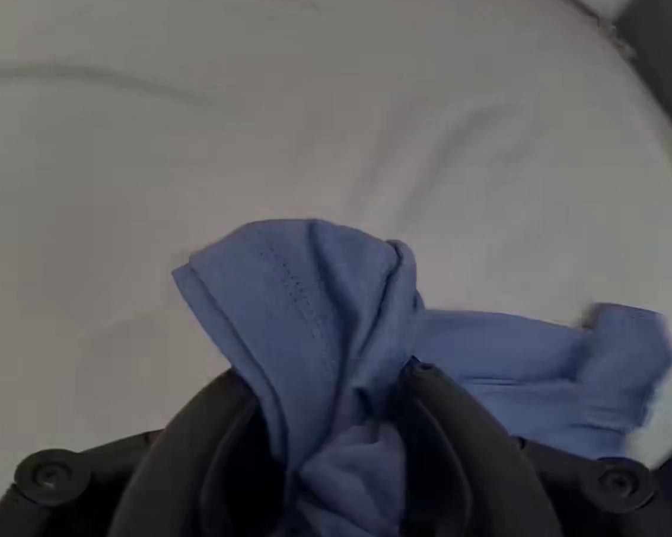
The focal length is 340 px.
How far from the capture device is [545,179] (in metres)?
0.37

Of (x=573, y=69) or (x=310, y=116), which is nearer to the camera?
(x=310, y=116)

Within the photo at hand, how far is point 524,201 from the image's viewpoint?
13.51 inches

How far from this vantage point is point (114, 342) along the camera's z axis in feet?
0.68

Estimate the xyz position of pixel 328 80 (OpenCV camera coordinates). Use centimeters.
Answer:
(-0.8, -20.1, 32.4)

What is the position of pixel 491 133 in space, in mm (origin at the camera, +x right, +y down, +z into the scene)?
(194, -161, 364)

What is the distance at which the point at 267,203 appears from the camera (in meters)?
0.27

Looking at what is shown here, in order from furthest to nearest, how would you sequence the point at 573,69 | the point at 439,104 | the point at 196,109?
the point at 573,69, the point at 439,104, the point at 196,109

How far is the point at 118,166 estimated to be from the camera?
0.24 meters

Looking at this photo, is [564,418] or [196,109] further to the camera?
[196,109]

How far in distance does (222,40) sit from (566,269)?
1.562ft

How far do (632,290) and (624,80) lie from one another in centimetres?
80.2

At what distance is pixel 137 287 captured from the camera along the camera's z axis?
22.1cm

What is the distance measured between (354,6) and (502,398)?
1.687 ft

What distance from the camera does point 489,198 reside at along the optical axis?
0.33m

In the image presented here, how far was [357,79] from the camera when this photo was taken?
335mm

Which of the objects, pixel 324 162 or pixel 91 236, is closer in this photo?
pixel 91 236

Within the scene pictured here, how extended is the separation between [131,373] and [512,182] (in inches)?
16.17

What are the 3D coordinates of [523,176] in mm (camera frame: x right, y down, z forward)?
(227, -104, 356)

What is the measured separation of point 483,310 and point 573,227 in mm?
198

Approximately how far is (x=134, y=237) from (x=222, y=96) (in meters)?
0.16

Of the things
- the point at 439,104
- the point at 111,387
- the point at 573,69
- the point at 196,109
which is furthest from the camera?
the point at 573,69

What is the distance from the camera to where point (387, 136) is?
318mm
